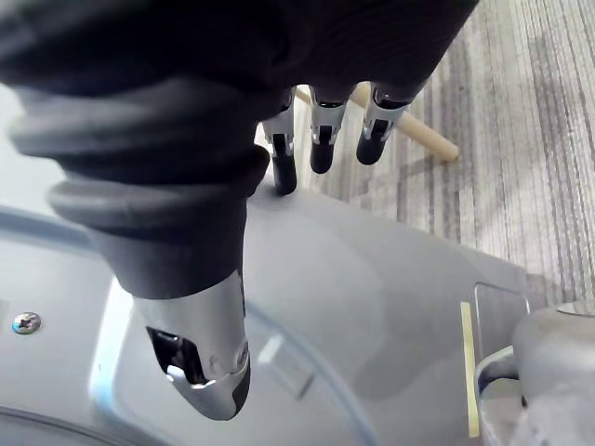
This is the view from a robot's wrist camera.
Operator: I need to know if the spot at (226, 354) is closer than 17 centimetres to the camera. True or false?
Robot: true
Operator: how far the spot at (388, 76) from the spot at (585, 373)
Robot: Around 21.9 centimetres, point to point.
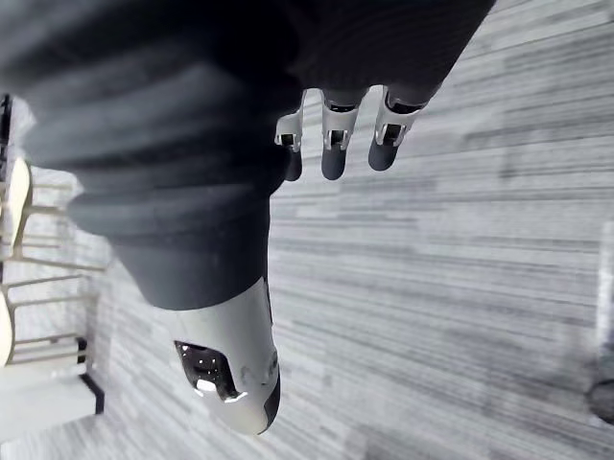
Operator: I need to know if the spot at (573, 243) is closer than 20 centimetres to the camera. True or false?
Robot: false
Operator: how far the spot at (580, 261) from the spot at (196, 108)
Robot: Around 62.6 centimetres, point to point.
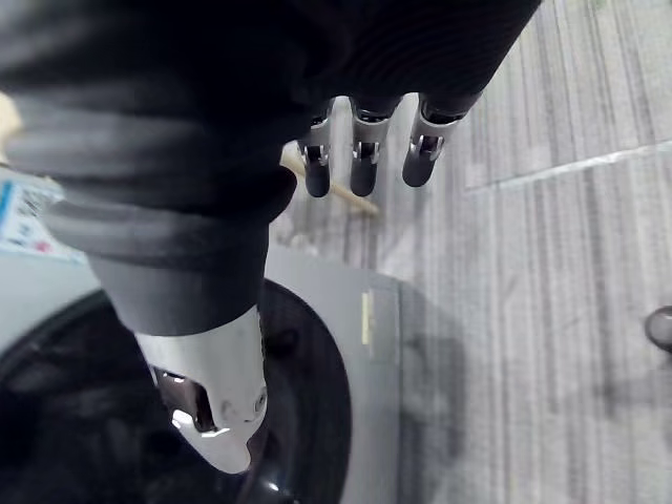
Operator: I need to know if the spot at (477, 22) is closer than 3 centimetres to the camera. True or false?
Robot: false
Operator: how far the spot at (206, 305) from the spot at (466, 395)
Robot: Around 65.8 centimetres, point to point.
